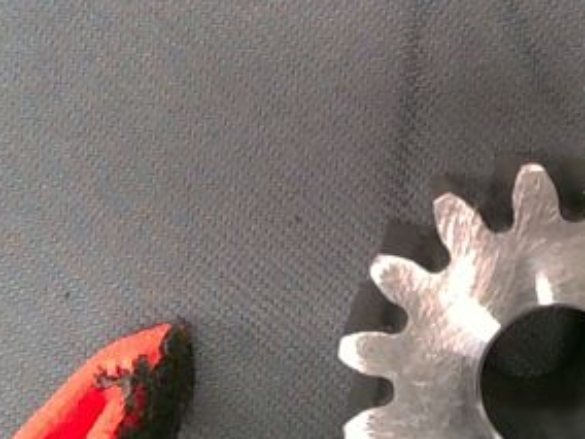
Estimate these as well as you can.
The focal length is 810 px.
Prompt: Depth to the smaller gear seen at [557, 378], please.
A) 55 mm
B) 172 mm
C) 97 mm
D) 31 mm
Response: C)

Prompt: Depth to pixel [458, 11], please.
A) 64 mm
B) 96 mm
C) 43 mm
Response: B)

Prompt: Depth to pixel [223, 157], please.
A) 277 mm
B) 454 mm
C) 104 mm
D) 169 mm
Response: C)

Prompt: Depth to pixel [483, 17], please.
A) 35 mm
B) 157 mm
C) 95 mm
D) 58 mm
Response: C)

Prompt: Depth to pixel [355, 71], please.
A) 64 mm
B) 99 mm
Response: B)

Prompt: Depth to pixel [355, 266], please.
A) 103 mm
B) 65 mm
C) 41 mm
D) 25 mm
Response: A)

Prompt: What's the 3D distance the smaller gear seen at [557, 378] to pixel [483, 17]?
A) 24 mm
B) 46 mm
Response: B)

